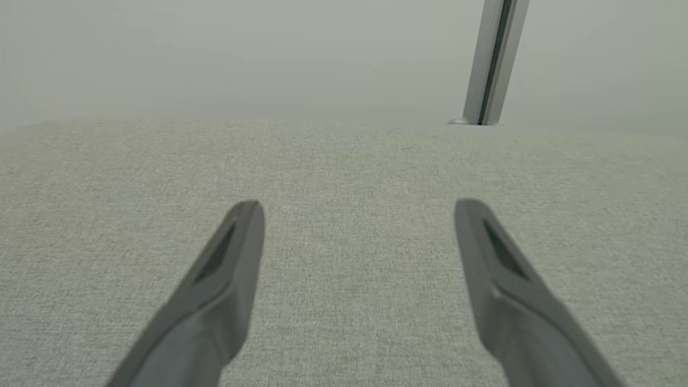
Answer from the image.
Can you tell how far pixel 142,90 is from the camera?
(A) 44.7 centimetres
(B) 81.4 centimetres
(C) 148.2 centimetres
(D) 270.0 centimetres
B

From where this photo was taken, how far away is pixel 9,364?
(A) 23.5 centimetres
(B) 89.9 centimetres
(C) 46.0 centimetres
A

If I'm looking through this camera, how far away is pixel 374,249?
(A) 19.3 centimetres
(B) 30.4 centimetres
B

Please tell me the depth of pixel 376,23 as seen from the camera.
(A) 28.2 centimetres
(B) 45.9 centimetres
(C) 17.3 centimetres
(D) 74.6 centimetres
D

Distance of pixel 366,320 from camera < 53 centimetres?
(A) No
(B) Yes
B

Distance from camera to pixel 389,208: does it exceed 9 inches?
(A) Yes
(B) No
A

